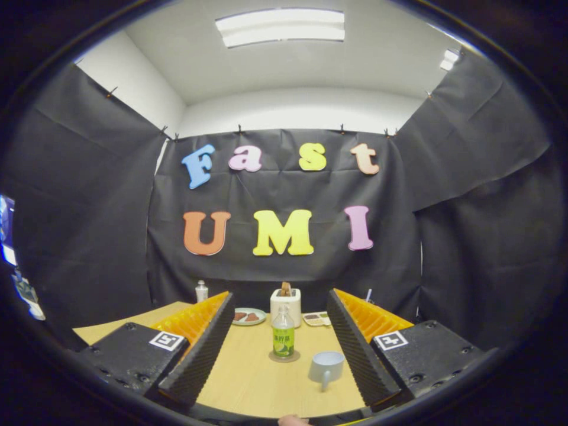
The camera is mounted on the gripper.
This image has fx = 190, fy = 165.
From the camera, how far is the surface at <372, 138>? (in cm) Roughly is fine. Answer in a sentence. The distance between the lens and the surface at <372, 138> is 133 cm.
Identify whichever of the surface at <204, 106> and the shaker seen at <202, 291> lies farther from the camera. Answer in a sentence. Between the surface at <204, 106> and the shaker seen at <202, 291>, the object deeper in the scene is the surface at <204, 106>.
How far do you reckon the surface at <372, 138> is from the plate seen at <249, 316>? (in cm) Roughly is fine. Answer in a sentence. The distance from the surface at <372, 138> to the plate seen at <249, 316> is 164 cm.
What's the additional depth of the surface at <334, 160> compared with the plate seen at <249, 316>? (in cm) Roughly is fine. Answer in a sentence. The distance from the camera to the surface at <334, 160> exceeds that to the plate seen at <249, 316> by 51 cm.
Next: the surface at <396, 265> or the small tray seen at <317, 319>, which is closer to the camera? Answer in a sentence. Of the surface at <396, 265> and the small tray seen at <317, 319>, nearest the camera position is the small tray seen at <317, 319>.
Depth reading at the surface at <342, 118>? (in cm) Roughly is fine. Answer in a sentence. The surface at <342, 118> lies at roughly 145 cm from the camera.
Please tell me the depth of the surface at <345, 97> as seen from the camera. (in cm) Roughly is fine. Answer in a sentence. From the lens, the surface at <345, 97> is about 157 cm away.
What is the direct line distance between the small tray seen at <317, 319> and the shaker seen at <202, 291>? (in cm) Roughly is fine. Answer in a sentence. The straight-line distance between the small tray seen at <317, 319> and the shaker seen at <202, 291> is 53 cm.
